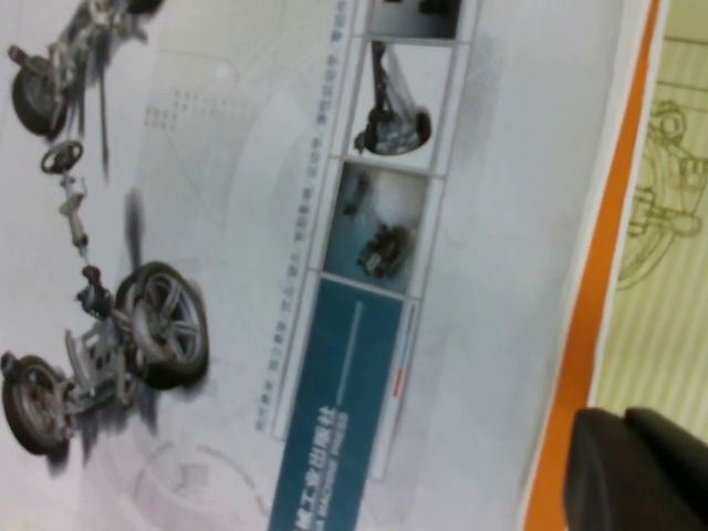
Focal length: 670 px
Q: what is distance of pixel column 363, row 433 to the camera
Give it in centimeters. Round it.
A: Estimated at 26 cm.
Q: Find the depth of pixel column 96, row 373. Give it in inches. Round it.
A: Its depth is about 13 in.
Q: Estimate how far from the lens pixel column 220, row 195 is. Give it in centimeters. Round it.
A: Pixel column 220, row 195 sits about 30 cm away.
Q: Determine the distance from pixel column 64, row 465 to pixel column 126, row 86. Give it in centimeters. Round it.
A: About 19 cm, straight-line.
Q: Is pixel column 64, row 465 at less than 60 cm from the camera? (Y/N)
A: Y.
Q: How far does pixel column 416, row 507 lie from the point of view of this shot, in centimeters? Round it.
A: It's about 25 cm away.
